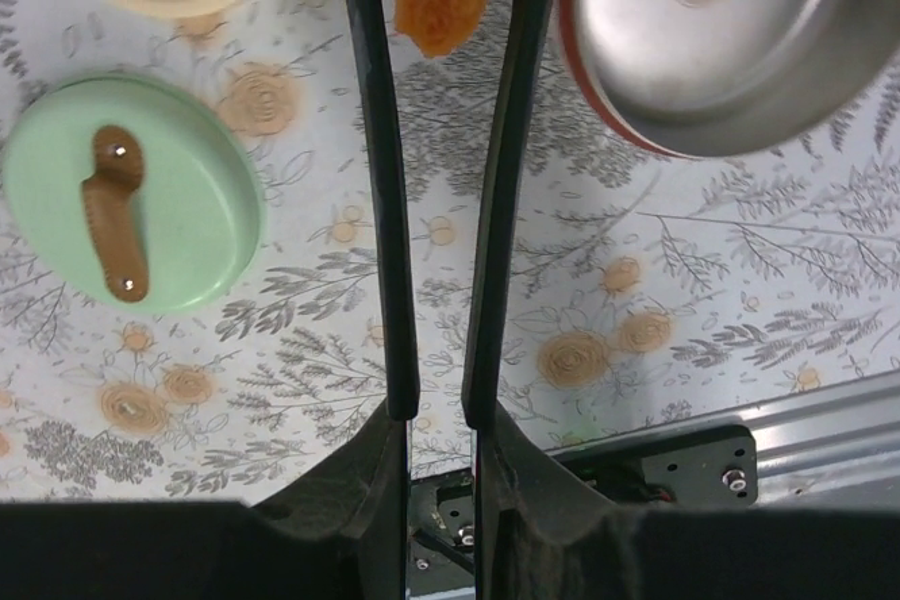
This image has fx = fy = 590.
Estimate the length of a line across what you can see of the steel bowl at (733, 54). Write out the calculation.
Physical span ≈ 9.8 cm
Opposite edges: (576, 79), (875, 79)
Apparent span = 875 − 576 = 299 px
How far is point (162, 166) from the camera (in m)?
0.239
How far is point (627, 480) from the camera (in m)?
0.358
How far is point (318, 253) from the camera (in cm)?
28.9
